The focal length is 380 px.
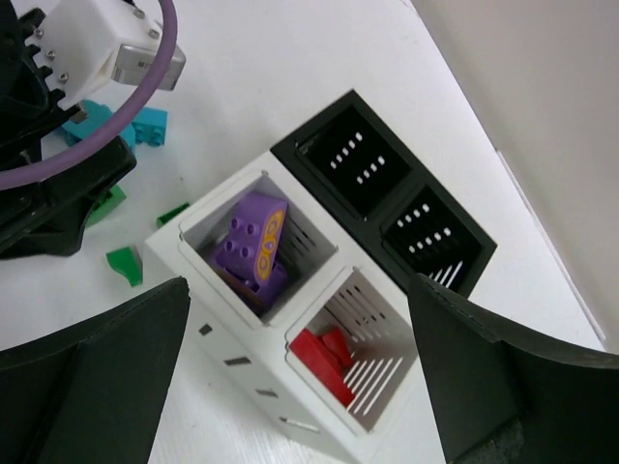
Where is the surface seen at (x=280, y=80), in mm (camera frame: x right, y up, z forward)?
(-38, 191, 473)

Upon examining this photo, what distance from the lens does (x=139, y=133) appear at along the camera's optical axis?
1.173ft

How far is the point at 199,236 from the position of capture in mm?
262

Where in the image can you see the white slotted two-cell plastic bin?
(252,388)

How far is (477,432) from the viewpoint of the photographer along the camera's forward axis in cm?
8.7

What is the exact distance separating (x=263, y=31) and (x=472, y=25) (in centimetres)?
35.3

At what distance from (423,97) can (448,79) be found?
82 millimetres

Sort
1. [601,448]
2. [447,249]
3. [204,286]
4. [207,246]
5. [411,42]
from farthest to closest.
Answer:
1. [411,42]
2. [447,249]
3. [207,246]
4. [204,286]
5. [601,448]

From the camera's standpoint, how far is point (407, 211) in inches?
14.37

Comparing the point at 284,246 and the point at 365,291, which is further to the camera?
the point at 284,246

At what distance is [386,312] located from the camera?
27.8cm

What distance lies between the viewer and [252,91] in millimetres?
451

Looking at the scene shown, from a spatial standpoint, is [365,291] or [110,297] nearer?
[365,291]

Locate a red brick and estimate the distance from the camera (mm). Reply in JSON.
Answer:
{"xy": [324, 359], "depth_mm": 279}

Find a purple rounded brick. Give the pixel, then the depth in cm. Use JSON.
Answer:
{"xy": [253, 246], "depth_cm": 25.8}

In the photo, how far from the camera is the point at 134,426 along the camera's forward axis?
0.103 meters

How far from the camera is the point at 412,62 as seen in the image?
59.7 cm

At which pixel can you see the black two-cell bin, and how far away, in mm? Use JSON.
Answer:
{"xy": [396, 198], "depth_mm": 306}

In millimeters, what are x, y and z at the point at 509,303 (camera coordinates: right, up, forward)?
(261, -90, 501)

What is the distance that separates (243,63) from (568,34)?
434mm

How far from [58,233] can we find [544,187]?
63.8cm
